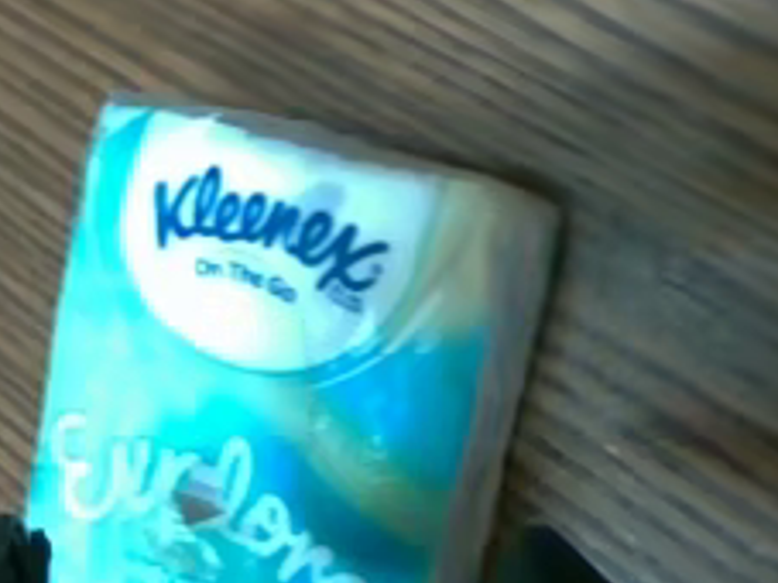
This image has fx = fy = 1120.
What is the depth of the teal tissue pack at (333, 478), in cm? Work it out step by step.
True span ≈ 5.2 cm
Edge pixels: (47, 412), (491, 515)
Apparent span = √((491 − 47)² + (515 − 412)²) = 456 px
Depth = focal length × true span / apparent span = 1120 × 5.2 / 456 = 12.8 cm
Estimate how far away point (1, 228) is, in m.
0.17
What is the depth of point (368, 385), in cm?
11.3
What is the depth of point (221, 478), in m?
0.12
